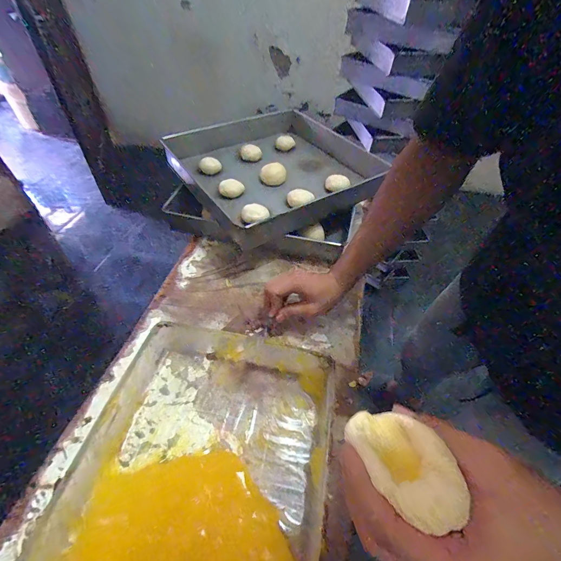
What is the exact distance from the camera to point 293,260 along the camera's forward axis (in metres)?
0.66

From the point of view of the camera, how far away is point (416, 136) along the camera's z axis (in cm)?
102.8

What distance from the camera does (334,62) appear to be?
1.03 meters

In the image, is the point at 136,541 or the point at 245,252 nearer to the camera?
the point at 136,541

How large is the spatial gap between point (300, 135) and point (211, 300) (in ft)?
2.35

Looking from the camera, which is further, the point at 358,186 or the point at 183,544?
the point at 358,186

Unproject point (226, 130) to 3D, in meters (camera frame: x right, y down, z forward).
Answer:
(-0.151, -0.414, 0.849)

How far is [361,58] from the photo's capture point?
0.96 metres

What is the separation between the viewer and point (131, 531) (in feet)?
1.15

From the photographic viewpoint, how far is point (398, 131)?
104.1 centimetres

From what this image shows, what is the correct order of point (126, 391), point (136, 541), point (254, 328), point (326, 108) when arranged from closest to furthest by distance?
point (136, 541) → point (126, 391) → point (254, 328) → point (326, 108)

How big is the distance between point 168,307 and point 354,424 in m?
0.44

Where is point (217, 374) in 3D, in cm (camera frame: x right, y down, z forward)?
(-10.1, 15.1, 48.9)

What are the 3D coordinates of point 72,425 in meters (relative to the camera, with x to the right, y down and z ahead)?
(-0.290, 0.202, 0.427)

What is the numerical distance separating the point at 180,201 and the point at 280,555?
2.089 feet

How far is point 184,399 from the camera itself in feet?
1.52

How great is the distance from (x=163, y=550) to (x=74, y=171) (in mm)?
581

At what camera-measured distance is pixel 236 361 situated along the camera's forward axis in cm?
50.3

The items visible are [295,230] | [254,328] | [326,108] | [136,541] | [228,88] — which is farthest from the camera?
[326,108]

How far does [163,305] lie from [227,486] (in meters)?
0.32

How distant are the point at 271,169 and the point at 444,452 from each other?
0.68m

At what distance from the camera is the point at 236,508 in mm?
378
